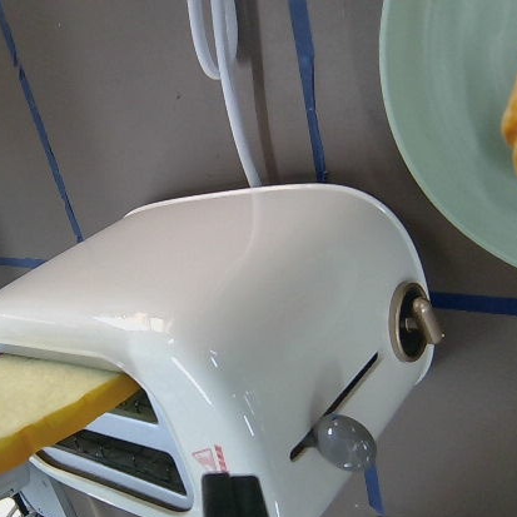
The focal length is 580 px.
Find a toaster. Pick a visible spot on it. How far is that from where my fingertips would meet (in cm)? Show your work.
Where the fingertips would meet: pixel (231, 514), depth ≈ 16.0 cm
Toaster: pixel (258, 312), depth ≈ 22.8 cm
Forward = object depth - fingertip depth = 22.8 - 16.0 = 6.8 cm
Right of the fingertips ≈ 1.5 cm
Down from the fingertips ≈ -5.4 cm
Straight-line distance = sqrt(forward^2 + right^2 + down^2) = sqrt(6.8^2 + 1.5^2 + (-5.4)^2) = 8.8 cm
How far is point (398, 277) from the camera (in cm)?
27.6
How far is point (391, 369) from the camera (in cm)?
26.9
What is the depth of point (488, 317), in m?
0.30
